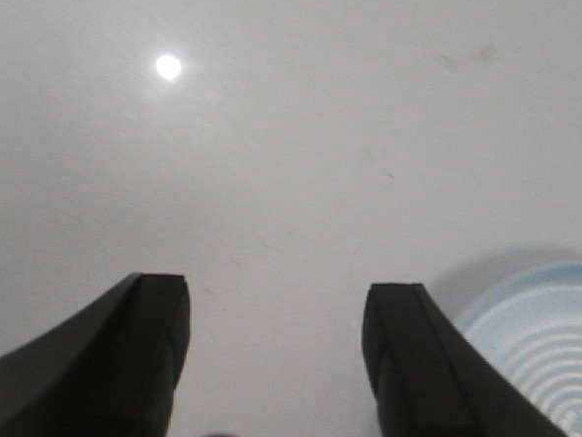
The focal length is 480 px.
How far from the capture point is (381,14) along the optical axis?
292 mm

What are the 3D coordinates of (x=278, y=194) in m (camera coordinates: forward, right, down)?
(0.294, -0.008, -0.015)

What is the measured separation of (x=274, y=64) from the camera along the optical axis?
11.64 inches

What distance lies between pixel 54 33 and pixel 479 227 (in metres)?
0.288

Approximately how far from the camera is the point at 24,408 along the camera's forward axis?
6.7 centimetres

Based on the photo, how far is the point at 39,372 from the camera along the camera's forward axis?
7.6 centimetres

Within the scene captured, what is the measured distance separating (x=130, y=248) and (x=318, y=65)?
0.528 ft

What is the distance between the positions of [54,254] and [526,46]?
0.311 meters

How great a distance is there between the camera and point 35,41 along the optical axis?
1.001 feet

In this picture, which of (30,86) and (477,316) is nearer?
(477,316)

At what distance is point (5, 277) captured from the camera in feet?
0.997

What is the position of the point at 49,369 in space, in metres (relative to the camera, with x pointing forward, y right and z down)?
(0.076, -0.037, 0.023)

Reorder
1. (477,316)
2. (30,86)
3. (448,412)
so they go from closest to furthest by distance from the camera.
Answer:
(448,412) < (477,316) < (30,86)

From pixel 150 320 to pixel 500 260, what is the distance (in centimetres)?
23.8

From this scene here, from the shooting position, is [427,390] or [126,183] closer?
[427,390]

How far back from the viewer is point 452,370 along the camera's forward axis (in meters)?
0.085

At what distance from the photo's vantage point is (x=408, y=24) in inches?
11.44

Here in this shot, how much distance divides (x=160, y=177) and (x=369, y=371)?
0.221 m

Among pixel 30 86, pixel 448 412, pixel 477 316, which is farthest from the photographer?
pixel 30 86

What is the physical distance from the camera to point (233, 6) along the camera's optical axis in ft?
0.975

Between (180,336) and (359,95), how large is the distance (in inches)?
8.69

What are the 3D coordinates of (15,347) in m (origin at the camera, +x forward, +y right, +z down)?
(0.300, -0.169, 0.079)

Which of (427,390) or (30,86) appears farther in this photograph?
(30,86)
